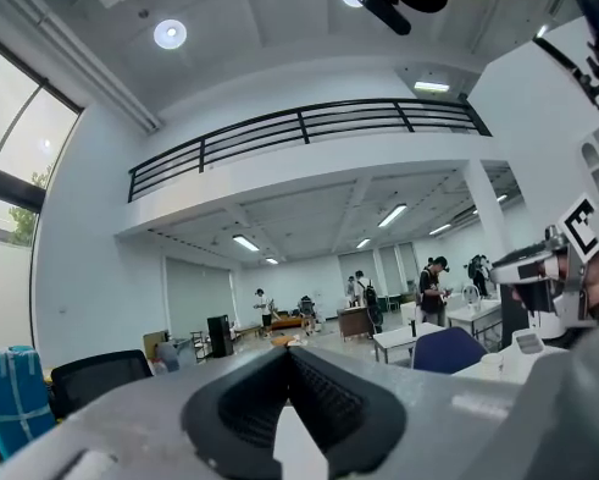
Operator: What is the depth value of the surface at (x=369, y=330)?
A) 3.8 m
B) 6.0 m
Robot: A)
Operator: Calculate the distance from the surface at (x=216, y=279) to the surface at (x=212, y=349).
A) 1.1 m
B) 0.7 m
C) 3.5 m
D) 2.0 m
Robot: D)
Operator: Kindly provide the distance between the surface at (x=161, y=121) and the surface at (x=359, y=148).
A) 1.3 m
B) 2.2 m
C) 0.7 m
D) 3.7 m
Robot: D)
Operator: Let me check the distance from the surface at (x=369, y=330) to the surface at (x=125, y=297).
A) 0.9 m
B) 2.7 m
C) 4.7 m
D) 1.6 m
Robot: C)
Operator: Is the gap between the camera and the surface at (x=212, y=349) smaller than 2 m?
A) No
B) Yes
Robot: A)
